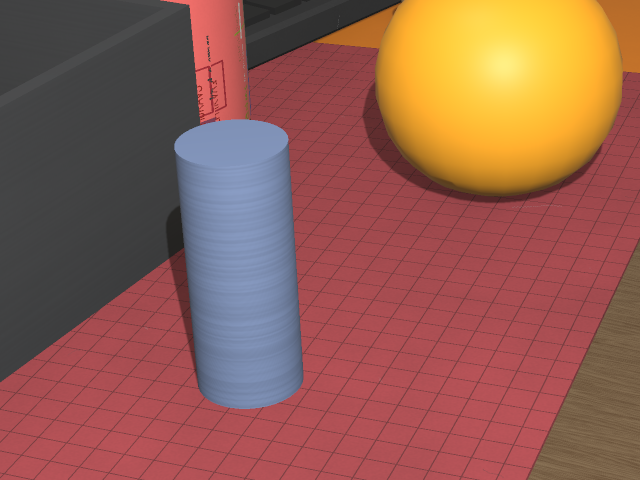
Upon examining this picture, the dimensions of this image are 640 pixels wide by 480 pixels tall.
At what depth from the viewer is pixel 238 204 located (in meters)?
0.40

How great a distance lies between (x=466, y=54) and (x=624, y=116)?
11.6 cm

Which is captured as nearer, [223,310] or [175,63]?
[223,310]

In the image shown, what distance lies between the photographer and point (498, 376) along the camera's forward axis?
43.3cm

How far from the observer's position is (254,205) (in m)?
0.40

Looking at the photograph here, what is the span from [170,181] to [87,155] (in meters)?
0.04

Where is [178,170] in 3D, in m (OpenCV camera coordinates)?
(-0.035, -0.017, 0.403)

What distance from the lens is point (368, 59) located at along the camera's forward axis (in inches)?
25.32

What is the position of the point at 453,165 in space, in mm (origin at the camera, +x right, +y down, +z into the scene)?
(41, -23, 501)

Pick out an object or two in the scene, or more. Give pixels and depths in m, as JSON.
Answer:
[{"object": "cylinder", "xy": [240, 261], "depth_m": 0.405}]

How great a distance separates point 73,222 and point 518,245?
137 millimetres

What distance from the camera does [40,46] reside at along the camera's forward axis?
1.694 ft

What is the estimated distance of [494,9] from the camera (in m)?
0.49

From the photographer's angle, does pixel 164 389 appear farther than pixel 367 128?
No

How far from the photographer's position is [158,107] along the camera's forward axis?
48.1 cm

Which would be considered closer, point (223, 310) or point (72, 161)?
point (223, 310)

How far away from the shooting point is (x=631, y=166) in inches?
21.42

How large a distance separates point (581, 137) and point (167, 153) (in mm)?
126
